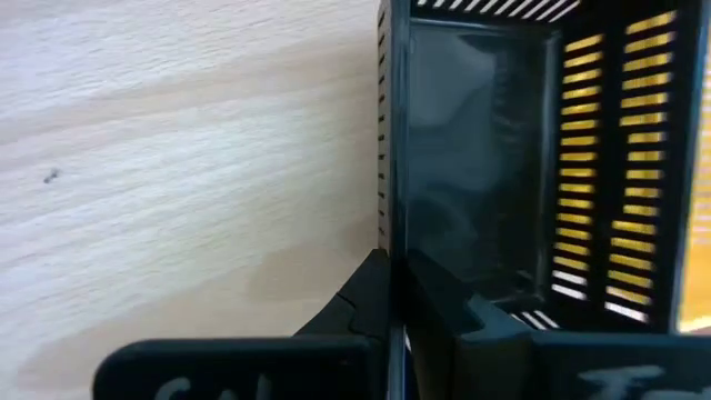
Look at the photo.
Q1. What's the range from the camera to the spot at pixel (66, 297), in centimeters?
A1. The camera is 14.2 cm from the spot at pixel (66, 297).

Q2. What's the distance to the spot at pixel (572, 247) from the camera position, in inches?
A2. 6.4 in from the camera.

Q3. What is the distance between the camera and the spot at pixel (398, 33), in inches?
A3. It's roughly 3.9 in from the lens.

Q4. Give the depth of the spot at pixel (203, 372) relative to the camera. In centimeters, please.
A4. 3.6 cm or so.

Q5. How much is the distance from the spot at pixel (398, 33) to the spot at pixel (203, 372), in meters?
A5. I get 0.094 m.

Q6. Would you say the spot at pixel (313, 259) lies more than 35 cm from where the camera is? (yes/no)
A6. No.

